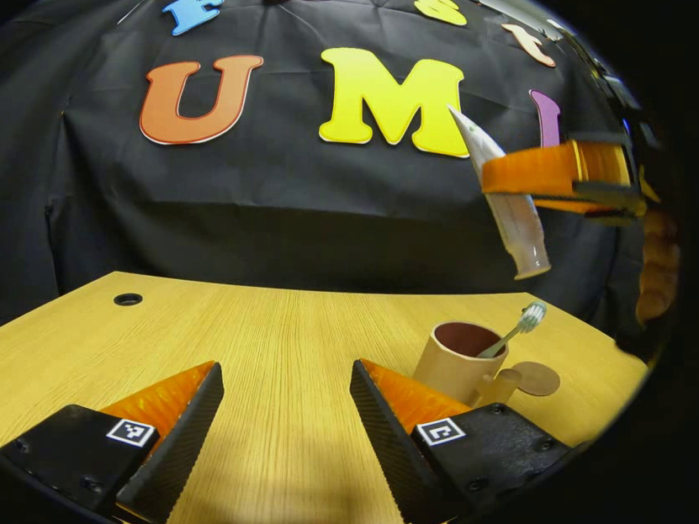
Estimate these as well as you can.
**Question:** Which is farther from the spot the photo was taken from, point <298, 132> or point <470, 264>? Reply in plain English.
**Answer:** Point <470, 264> is deeper.

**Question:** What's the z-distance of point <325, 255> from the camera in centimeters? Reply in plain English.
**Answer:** 53.2 cm from the camera.

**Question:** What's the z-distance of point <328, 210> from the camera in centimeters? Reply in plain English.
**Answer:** Somewhere near 50.5 cm.

